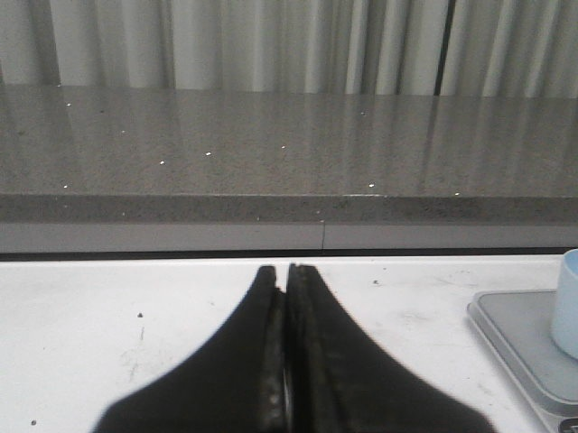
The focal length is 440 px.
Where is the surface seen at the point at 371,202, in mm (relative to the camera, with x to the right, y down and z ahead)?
(107, 8, 577)

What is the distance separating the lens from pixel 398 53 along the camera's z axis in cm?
116.7

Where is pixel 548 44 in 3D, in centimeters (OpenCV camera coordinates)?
(67.5, -39.7, 116.5)

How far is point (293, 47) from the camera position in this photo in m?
1.15

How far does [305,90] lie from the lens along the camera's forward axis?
1171 mm

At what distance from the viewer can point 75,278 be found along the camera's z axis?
0.54 metres

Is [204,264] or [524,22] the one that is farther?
[524,22]

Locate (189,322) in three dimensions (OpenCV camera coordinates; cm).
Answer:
(-10.9, 13.6, 48.1)

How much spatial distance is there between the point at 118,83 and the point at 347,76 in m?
0.60

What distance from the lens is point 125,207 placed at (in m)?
0.56

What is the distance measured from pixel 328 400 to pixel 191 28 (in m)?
1.13

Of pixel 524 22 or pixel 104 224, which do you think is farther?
pixel 524 22

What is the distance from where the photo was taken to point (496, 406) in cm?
39.4

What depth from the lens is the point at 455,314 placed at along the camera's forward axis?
0.51 metres

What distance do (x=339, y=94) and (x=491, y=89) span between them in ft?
1.37

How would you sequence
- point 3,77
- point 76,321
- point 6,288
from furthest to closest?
point 3,77, point 6,288, point 76,321

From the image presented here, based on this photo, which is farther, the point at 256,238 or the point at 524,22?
the point at 524,22

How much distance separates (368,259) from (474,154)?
11.19 inches

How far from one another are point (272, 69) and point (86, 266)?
2.488 ft

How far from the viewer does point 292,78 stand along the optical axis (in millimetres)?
1183

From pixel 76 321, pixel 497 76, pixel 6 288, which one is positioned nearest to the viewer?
pixel 76 321

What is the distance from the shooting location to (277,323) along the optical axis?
0.10 m

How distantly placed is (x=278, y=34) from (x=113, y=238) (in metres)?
0.76
